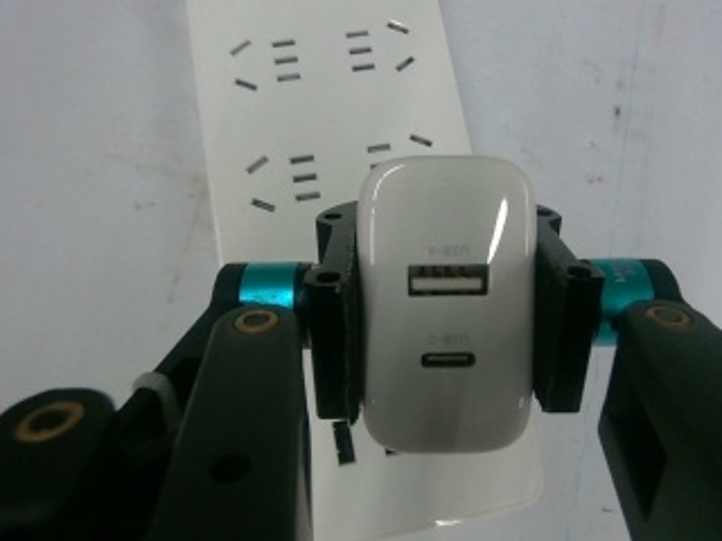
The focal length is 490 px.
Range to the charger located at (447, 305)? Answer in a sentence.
It's 9.4 cm away.
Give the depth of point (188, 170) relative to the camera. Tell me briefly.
Close to 19.0 cm.
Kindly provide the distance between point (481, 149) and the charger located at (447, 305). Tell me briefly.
About 11.7 cm, straight-line.
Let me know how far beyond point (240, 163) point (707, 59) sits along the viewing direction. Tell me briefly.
4.1 cm more distance.
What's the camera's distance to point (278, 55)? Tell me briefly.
Close to 16.6 cm.
